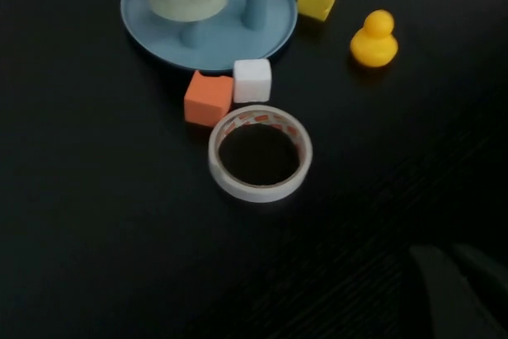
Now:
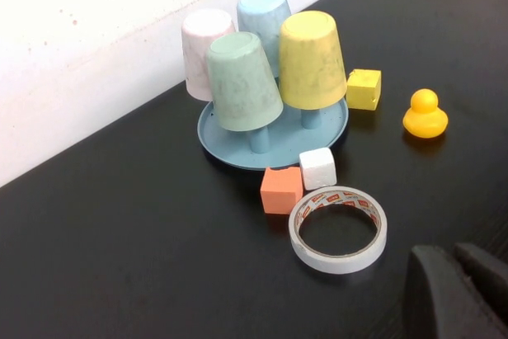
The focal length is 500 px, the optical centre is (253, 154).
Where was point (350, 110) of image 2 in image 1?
[299, 16]
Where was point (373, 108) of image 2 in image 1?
[324, 18]
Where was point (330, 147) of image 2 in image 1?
[269, 57]
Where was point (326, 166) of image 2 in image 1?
[262, 82]
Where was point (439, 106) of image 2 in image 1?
[392, 33]
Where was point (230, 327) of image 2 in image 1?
[128, 243]
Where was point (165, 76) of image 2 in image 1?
out of view
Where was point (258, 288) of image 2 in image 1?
[165, 205]
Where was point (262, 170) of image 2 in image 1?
[190, 71]
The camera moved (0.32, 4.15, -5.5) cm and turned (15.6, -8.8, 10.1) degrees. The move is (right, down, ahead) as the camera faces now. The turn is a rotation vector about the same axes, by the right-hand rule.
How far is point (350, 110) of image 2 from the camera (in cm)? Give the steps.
Same point in image 1: (299, 16)
Lens distortion: small
Corrected for the turn = (299, 16) rotated by (-15.6, 8.8, -10.1) degrees = (362, 141)
Parallax in y = 141 - 110 = 31 px
Pixels from centre = 141 - 154 = -13 px
Depth = (focal length * move down - pixels from centre * move ahead) / parallax = (500 * 4.15 - (-13) * (-5.5)) / 31 = (2075 - 71.5) / 31 = 2003.5 / 31 = 64.6 cm
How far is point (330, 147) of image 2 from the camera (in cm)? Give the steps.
Same point in image 1: (269, 57)
Lens distortion: small
Corrected for the turn = (269, 57) rotated by (-15.6, 8.8, -10.1) degrees = (341, 185)
Parallax in y = 185 - 147 = 38 px
Pixels from centre = 185 - 154 = 31 px
Depth = (focal length * move down - pixels from centre * move ahead) / parallax = (500 * 4.15 - 31 * (-5.5)) / 38 = (2075 - (-170.5)) / 38 = 2245.5 / 38 = 59.1 cm
